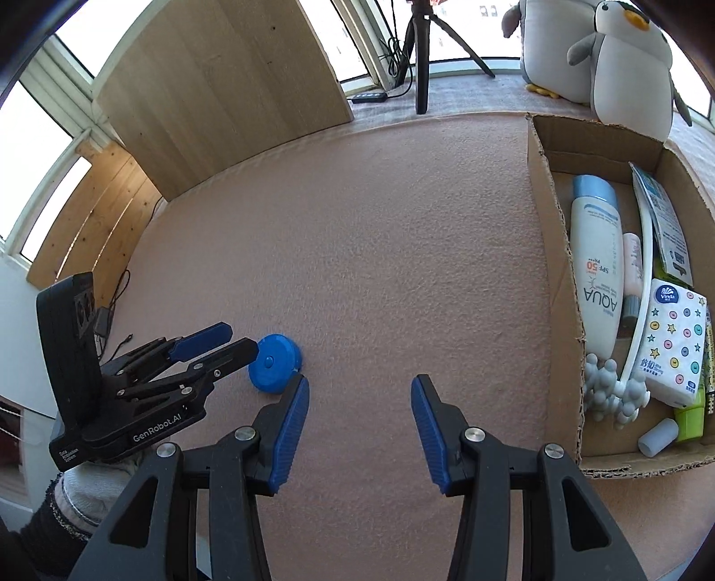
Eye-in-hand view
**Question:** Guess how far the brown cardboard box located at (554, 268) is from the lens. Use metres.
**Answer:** Approx. 0.143 metres.

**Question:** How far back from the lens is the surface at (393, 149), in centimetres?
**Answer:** Approx. 28.6 centimetres.

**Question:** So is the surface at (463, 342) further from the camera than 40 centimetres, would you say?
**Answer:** No.

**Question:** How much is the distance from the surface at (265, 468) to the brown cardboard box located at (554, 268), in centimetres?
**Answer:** Approx. 18.4 centimetres.

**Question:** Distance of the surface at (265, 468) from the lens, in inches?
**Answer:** Approx. 2.5 inches.

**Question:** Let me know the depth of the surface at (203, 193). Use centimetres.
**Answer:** Approx. 46.6 centimetres.

